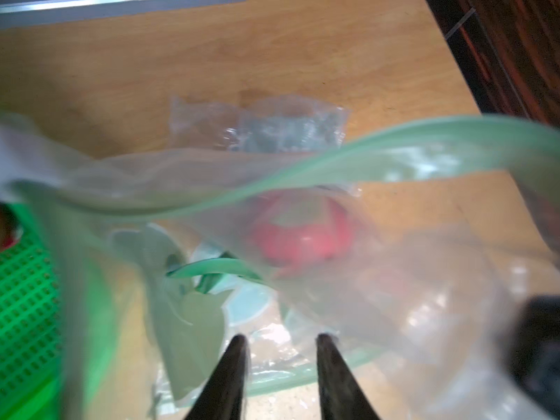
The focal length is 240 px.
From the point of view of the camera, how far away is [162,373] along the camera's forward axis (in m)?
0.233

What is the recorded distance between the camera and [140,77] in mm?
285

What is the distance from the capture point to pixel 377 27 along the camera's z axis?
0.410 m

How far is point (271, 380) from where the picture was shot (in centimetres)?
25.7

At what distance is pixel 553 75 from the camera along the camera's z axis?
377mm

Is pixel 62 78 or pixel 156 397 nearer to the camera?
pixel 156 397

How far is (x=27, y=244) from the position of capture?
0.724ft

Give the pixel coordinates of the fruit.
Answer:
[300,236]

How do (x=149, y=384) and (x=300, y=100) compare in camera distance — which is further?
(x=300, y=100)

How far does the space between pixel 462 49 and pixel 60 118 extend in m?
0.666

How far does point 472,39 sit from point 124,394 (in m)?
0.730

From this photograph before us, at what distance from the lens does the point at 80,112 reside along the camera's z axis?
260mm

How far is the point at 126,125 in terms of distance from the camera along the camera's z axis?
270mm

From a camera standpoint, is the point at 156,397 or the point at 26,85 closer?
the point at 156,397

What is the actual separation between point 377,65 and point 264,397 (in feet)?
1.547

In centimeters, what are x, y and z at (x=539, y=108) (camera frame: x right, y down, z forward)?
(43.6, -16.1, 40.3)

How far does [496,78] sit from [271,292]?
1.775ft

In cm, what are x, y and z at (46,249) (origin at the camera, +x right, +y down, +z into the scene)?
(-22.4, 3.5, 22.2)
